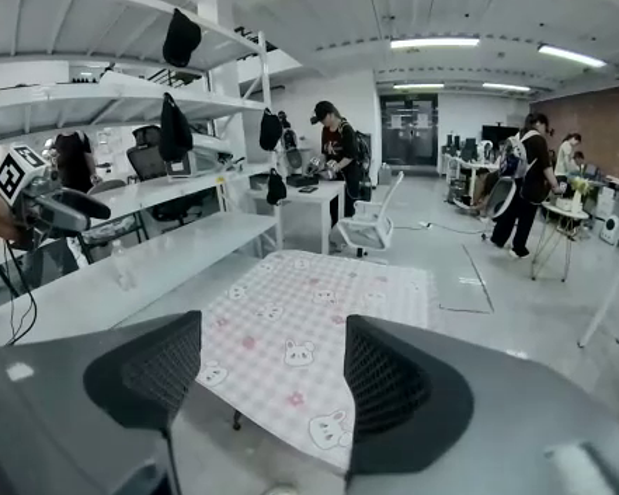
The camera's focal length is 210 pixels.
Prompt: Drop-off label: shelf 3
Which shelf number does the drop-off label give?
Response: Shelf 3

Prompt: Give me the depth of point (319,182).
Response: Looks like 206.1 centimeters.

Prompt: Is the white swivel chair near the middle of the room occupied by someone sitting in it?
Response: No, nobody is sitting in the white swivel chair.

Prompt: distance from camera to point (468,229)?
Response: 305.0 centimeters or so.

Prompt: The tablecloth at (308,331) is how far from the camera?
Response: 59.8 centimeters from the camera.

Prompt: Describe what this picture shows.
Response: A wide-angle view past two dark gripper jaws shows a bright workspace with a bunny-patterned checked cloth on a table, white shelves hung with black caps, and several people standing at tables.

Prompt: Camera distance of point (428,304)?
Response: About 65.1 centimeters.

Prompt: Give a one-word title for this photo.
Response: Workshop

